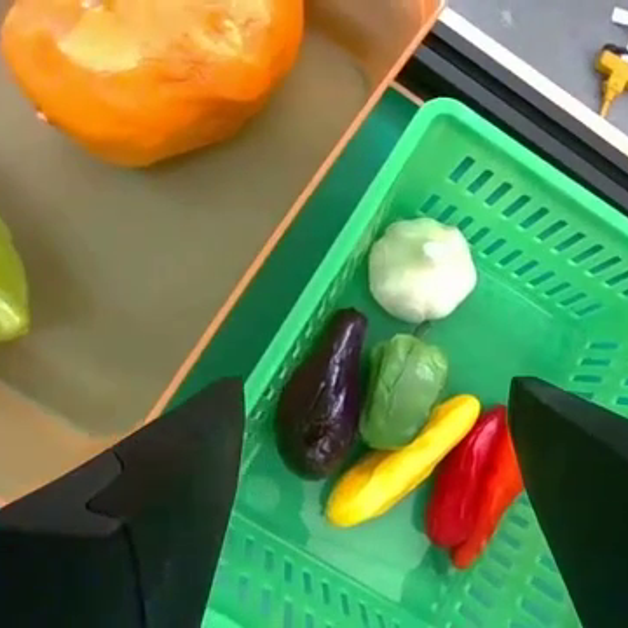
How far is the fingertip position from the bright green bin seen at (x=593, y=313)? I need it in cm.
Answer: 12.8
